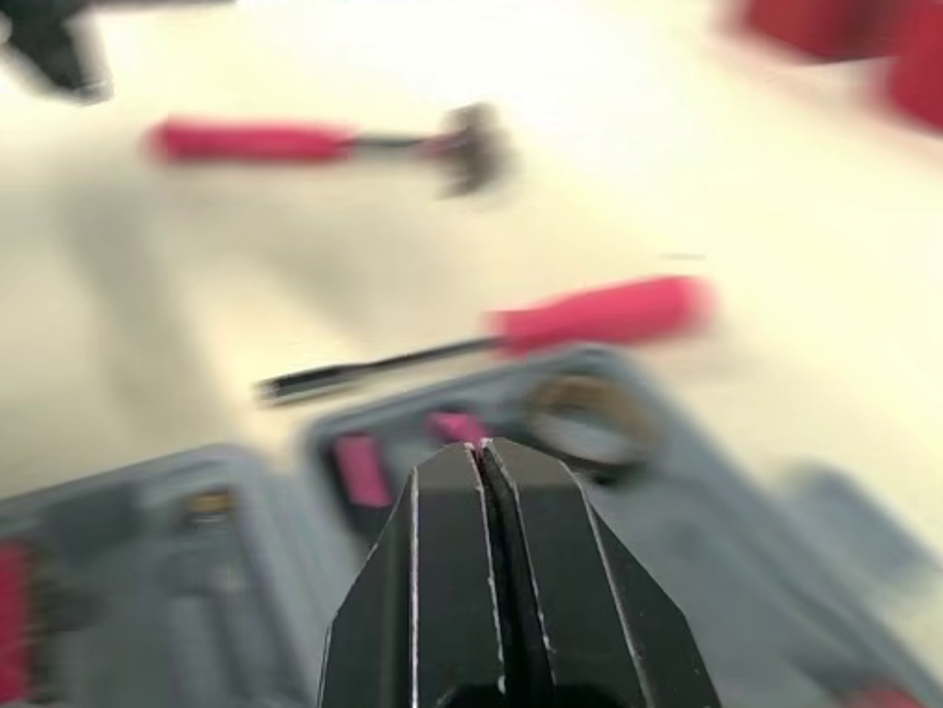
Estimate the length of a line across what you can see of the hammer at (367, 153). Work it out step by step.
Real size ≈ 17.6 cm
Edge pixels: (170, 162), (496, 148)
Size in the image = √((496 - 170)² + (162 - 148)²) = 326 px
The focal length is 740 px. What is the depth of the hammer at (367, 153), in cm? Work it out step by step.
Distance from the camera = focal length × real size / size in the image = 740 × 17.6 / 326 = 40.0 cm
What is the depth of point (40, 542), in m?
0.192
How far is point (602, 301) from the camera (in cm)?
27.8
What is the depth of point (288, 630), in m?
0.178
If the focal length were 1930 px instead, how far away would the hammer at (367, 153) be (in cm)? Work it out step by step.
Distance from the camera = focal length × real size / size in the image = 1930 × 17.6 / 326 = 104.2 cm
